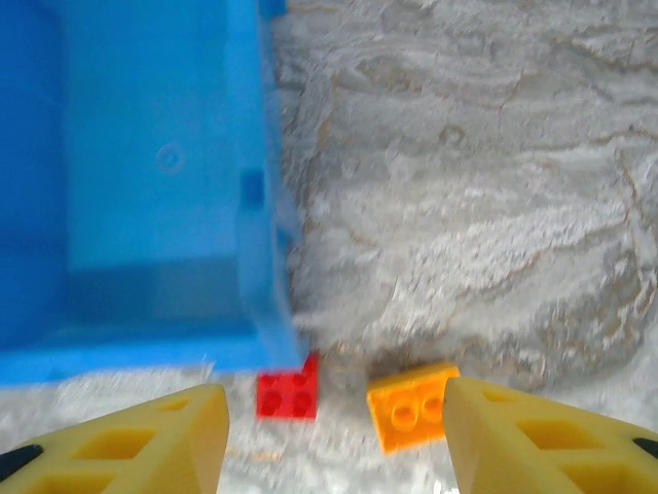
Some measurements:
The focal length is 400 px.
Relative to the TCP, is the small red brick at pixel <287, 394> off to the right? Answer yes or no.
No
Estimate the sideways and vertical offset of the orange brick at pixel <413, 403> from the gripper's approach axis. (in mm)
41 mm right / 86 mm down
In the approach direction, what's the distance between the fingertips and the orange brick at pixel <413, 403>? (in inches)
About 3.2 in
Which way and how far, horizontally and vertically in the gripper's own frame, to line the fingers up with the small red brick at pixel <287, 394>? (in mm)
23 mm left / 85 mm down
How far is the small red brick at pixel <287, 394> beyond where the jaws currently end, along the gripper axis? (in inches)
About 3.4 in
